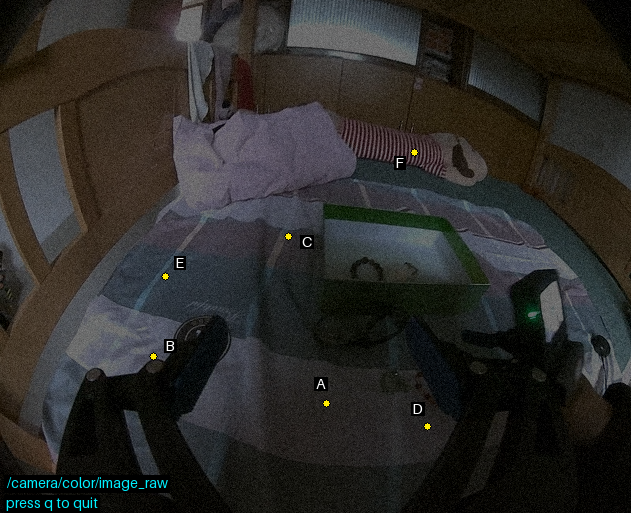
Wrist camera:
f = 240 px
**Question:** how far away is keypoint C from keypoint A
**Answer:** Looks like 0.326 m.

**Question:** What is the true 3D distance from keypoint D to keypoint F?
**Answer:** 1.056 m or so.

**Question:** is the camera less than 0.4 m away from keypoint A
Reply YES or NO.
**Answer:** YES

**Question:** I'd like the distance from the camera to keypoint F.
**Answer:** It's 0.974 m away.

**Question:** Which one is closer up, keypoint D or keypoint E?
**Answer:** Keypoint D is nearer.

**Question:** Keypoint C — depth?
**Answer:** It's about 0.485 m away.

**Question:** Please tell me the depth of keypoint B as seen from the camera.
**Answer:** Estimated at 0.245 m.

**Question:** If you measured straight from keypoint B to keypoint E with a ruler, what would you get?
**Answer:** My estimate is 0.157 m.

